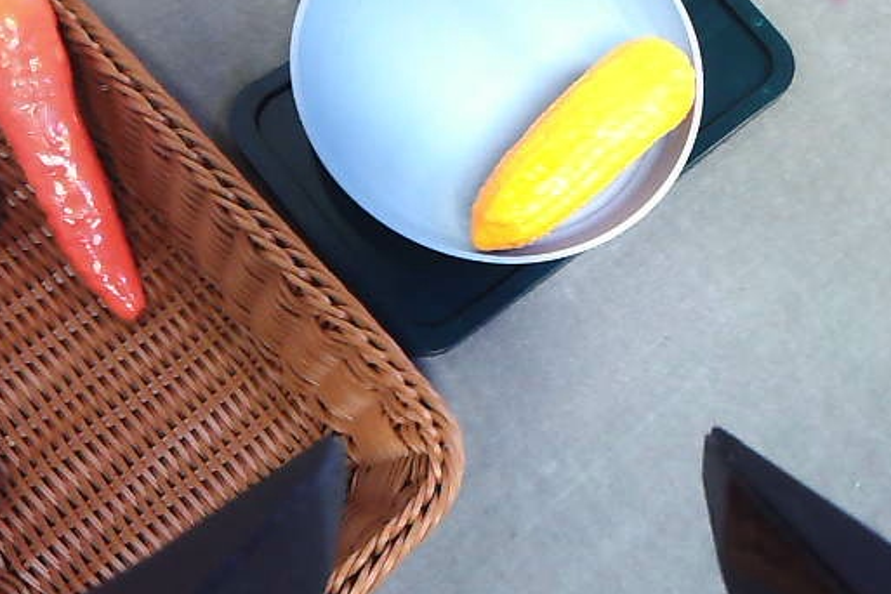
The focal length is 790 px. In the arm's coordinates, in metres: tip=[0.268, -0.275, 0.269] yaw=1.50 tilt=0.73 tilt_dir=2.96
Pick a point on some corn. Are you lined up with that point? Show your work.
Corn: pixel (584, 143)
Where the gripper would land if lowered straight down: (479, 532)
Gap right in the picture ≈ 0.043 m
Gap up in the picture ≈ 0.163 m
Picture right, in the arm's axes = (cos(yaw), sin(yaw)) = (cos(1.50), sin(1.50)) = (0.071, 0.997)
Picture up, in the arm's axes = (-sin(yaw), cos(yaw)) = (-0.997, 0.071)
Move = gap right × picture right + gap up × picture up = 0.043 × (0.071, 0.997) + 0.163 × (-0.997, 0.071) = (-0.159, 0.054) m
New position = tip + move = (0.268, -0.275) + (-0.159, 0.054) = (0.109, -0.221) m
Length of the move = √((-0.159)² + 0.054²) = 0.168 m
Lined up (within 0.02 m)? 0.168 ≥ 0.02, so no
